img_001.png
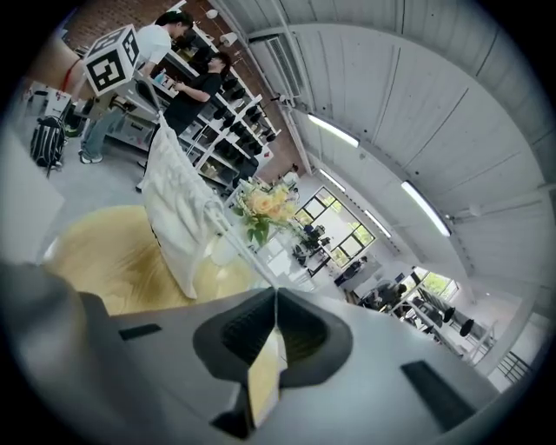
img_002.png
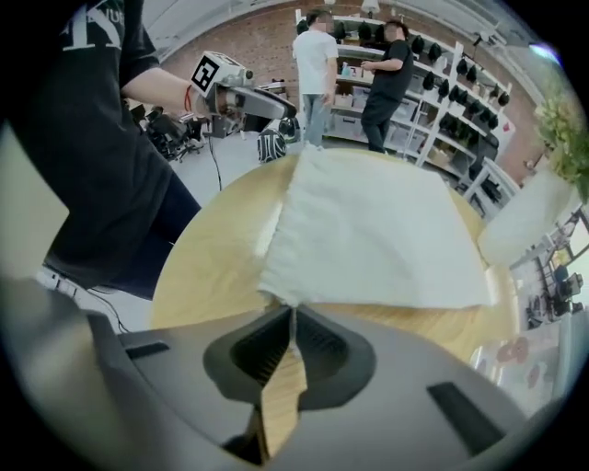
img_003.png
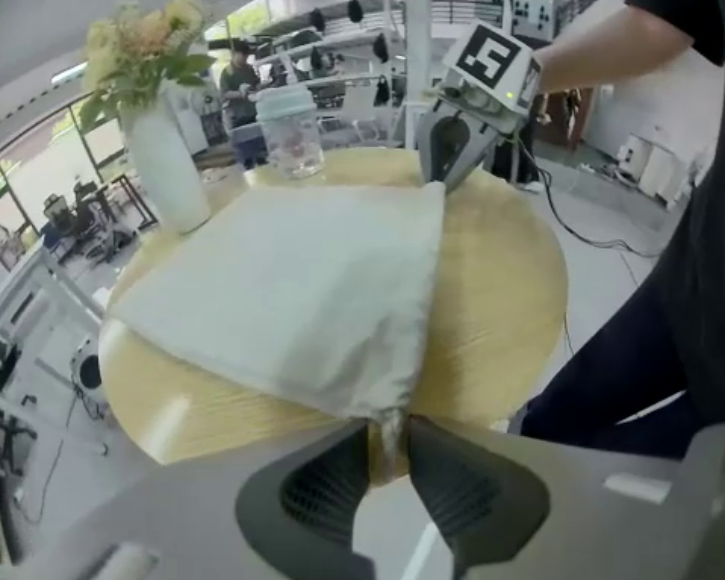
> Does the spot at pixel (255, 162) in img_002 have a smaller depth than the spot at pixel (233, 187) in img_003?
no
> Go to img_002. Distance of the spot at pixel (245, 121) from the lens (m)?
approx. 0.22m
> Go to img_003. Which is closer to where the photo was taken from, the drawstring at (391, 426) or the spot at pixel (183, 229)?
the drawstring at (391, 426)
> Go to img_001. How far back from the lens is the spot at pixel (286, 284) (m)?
approx. 2.22m
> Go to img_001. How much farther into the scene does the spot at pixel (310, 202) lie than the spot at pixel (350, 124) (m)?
approx. 2.96m
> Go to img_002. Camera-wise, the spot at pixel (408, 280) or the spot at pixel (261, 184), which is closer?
the spot at pixel (408, 280)
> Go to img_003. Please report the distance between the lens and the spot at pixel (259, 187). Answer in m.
approx. 0.35m
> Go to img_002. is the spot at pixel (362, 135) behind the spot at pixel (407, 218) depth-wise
yes
